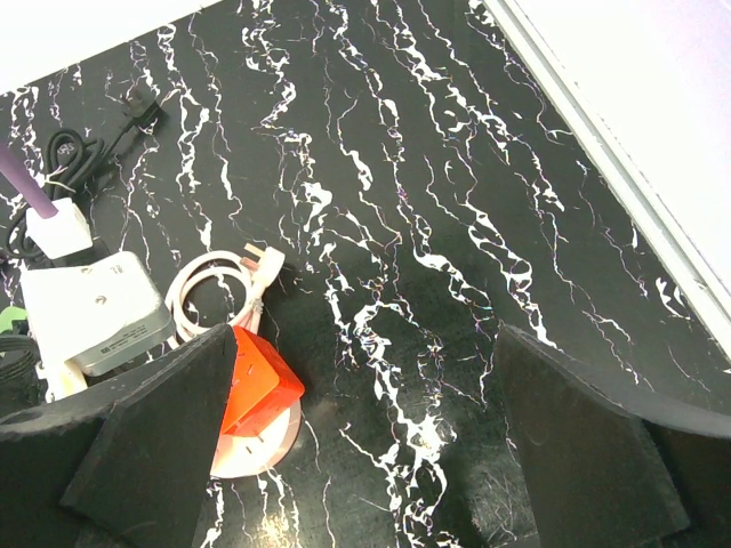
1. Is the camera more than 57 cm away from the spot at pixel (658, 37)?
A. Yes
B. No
B. No
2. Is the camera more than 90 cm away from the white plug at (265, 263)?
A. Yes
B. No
B. No
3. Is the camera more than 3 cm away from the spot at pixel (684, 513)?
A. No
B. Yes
B. Yes
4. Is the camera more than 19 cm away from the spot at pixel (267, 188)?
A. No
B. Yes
B. Yes
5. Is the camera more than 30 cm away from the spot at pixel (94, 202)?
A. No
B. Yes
B. Yes
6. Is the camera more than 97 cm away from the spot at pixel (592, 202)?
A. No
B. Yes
A. No
